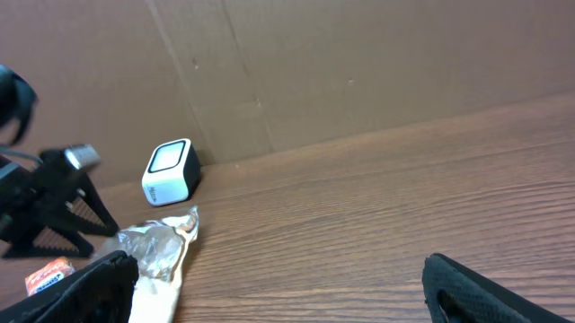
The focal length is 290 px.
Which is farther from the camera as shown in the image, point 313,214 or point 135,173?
point 135,173

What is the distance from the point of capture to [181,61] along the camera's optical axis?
59.2 cm

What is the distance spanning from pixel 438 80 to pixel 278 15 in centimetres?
32.0

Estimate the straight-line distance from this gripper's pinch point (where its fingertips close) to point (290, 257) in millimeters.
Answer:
272

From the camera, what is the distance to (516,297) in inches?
2.54

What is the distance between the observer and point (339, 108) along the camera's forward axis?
1.938 feet

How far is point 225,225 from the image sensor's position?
453 millimetres

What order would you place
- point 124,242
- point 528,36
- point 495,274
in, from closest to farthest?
point 495,274 < point 124,242 < point 528,36

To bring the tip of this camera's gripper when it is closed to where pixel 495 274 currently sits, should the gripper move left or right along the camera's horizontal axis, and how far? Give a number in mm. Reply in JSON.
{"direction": "right", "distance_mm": 191}

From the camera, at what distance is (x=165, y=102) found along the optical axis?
64.3 cm

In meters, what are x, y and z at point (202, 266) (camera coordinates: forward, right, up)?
(0.384, -0.109, -0.141)

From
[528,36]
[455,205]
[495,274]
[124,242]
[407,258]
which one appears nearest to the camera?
[495,274]

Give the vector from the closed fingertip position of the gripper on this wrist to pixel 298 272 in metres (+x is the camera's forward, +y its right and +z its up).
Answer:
(0.235, 0.016, -0.092)

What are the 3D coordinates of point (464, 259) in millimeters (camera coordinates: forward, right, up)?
(284, 177, -98)

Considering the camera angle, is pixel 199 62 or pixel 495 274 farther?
pixel 199 62

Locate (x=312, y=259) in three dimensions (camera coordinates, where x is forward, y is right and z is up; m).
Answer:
(0.341, 0.032, -0.116)

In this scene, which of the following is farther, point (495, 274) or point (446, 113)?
point (446, 113)

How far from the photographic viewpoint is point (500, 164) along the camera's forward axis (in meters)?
0.394

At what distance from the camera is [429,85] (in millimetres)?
545

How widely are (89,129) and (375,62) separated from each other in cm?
68.0

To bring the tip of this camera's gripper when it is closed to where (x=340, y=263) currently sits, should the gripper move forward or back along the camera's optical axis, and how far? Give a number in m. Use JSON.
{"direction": "forward", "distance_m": 0.229}

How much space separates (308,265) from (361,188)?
0.509 feet

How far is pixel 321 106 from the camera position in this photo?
1.952 ft

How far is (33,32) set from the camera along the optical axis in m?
0.612

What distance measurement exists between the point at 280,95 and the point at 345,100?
0.429ft

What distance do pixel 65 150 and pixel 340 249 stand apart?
13.50 inches

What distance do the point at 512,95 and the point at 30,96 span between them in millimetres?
730
